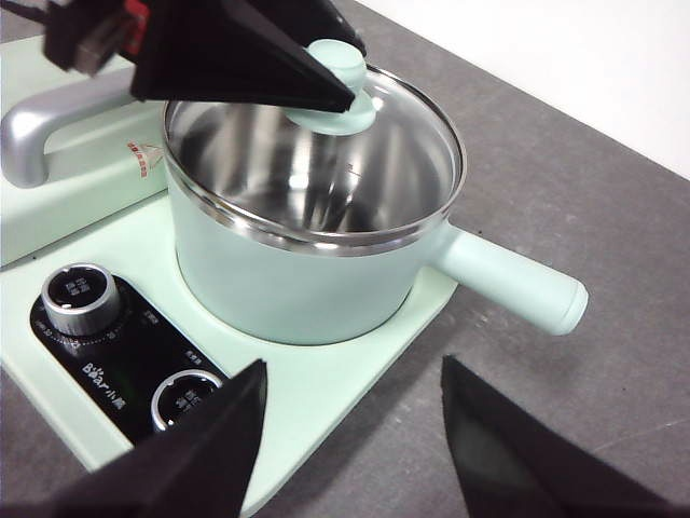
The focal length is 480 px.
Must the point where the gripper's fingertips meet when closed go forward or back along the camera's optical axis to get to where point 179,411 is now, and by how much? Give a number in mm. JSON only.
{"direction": "forward", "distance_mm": 95}

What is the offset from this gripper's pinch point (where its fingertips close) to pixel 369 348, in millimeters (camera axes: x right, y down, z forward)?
(8, 23, 157)

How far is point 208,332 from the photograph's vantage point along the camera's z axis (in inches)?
10.54

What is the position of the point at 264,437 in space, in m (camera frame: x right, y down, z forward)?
(-0.043, 0.087, 0.236)

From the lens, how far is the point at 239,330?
0.894 ft

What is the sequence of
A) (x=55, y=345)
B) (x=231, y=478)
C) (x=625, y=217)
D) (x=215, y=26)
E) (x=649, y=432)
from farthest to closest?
(x=625, y=217)
(x=649, y=432)
(x=55, y=345)
(x=215, y=26)
(x=231, y=478)

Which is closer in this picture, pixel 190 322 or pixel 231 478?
pixel 231 478

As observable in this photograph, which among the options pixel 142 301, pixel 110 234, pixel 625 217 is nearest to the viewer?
pixel 142 301

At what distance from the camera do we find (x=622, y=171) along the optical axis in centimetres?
57.3

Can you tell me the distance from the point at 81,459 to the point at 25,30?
512mm

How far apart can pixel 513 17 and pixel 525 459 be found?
0.68 metres

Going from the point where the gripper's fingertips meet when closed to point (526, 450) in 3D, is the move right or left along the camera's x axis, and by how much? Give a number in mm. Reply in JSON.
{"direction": "right", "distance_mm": 27}

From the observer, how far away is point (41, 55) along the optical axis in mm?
347

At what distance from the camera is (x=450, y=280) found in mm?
328

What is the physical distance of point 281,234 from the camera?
0.21m

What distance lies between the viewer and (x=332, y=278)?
9.04 inches

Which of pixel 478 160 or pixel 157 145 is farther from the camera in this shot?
pixel 478 160

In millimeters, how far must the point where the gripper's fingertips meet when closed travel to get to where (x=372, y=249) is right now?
103

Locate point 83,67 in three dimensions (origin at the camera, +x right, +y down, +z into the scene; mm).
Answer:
(-99, -70, 180)

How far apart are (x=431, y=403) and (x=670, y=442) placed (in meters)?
0.17

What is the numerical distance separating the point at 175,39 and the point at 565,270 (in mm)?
377

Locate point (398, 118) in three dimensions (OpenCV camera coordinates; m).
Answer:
(0.027, -0.083, 0.291)

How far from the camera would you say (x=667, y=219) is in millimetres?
525

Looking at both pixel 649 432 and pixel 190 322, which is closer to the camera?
pixel 190 322

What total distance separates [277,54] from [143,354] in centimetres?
16.2

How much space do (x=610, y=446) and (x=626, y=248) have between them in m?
0.22

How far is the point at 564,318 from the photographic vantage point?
24.9 centimetres
